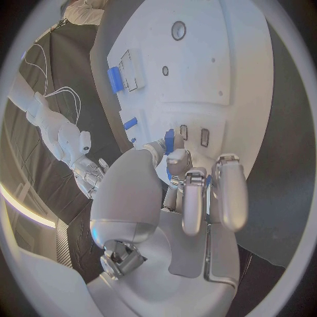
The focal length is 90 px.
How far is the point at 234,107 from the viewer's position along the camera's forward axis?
0.076 meters

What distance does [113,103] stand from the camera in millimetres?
336

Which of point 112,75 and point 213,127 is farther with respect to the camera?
point 112,75

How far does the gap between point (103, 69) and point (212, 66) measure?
16.90 inches

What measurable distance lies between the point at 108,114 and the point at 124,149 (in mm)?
197

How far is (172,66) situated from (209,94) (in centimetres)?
5.9

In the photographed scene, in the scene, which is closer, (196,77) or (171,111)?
(196,77)

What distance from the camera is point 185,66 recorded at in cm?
8.9

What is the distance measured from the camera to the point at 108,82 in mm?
288

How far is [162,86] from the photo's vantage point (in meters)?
0.130

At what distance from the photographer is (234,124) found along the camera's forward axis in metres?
0.084

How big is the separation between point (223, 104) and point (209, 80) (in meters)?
0.028

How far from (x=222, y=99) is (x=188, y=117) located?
5.6 centimetres

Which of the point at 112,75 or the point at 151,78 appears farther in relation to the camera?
the point at 112,75

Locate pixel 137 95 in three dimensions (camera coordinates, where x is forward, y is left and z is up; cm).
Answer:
(19.2, 5.4, 12.2)

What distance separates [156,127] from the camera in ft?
0.648

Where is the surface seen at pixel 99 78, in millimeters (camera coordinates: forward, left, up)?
(341, 317, 338)

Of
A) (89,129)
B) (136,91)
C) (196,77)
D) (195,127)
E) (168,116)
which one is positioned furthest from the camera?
(89,129)

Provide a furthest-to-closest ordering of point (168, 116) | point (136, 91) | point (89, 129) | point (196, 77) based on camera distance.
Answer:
point (89, 129) → point (136, 91) → point (168, 116) → point (196, 77)

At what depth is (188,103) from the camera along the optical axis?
118mm

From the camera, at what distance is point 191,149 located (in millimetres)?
151

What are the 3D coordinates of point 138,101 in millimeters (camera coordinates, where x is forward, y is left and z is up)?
(201, 53, 113)

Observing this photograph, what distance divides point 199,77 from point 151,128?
0.146 m
